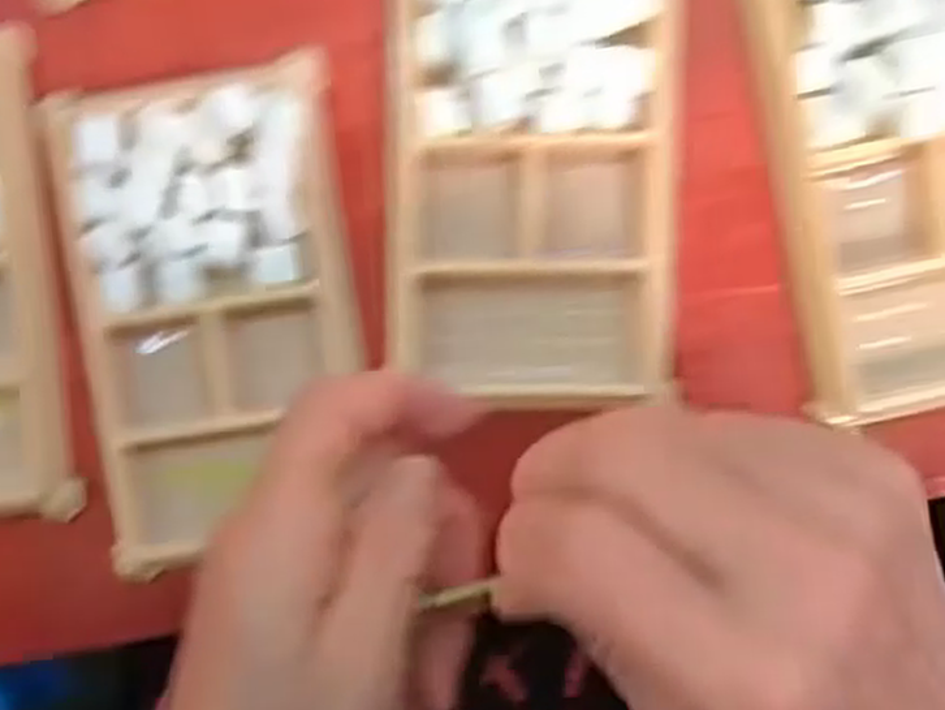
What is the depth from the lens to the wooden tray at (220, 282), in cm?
29.5
